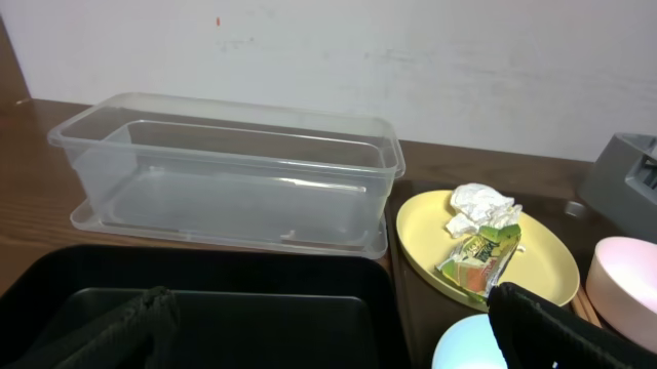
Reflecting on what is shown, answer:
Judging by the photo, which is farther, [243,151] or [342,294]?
[243,151]

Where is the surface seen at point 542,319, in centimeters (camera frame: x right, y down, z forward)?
(4.6, 2.9, 7.2)

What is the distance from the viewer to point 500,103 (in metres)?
0.586

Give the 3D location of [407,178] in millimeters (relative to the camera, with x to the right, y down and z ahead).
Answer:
(112, -9, 495)

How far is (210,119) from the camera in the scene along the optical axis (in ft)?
1.366

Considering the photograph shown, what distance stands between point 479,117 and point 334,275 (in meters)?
0.456

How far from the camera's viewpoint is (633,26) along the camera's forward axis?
517 mm

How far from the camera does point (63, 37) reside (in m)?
0.554

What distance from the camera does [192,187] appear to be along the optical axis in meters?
0.311

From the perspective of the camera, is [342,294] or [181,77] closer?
[342,294]

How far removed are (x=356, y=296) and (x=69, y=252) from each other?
238 mm

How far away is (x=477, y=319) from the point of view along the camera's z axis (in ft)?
0.774

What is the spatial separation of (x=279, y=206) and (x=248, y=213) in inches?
1.34

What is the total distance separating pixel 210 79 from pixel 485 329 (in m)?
0.553

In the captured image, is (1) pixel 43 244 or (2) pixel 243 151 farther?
(2) pixel 243 151

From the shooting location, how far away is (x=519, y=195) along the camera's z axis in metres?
0.481

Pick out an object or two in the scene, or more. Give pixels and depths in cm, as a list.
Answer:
- snack wrapper [477,254]: 34.7 cm
- yellow plate [543,269]: 35.4 cm
- crumpled tissue [480,205]: 39.3 cm

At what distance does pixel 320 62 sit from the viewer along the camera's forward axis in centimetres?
56.3
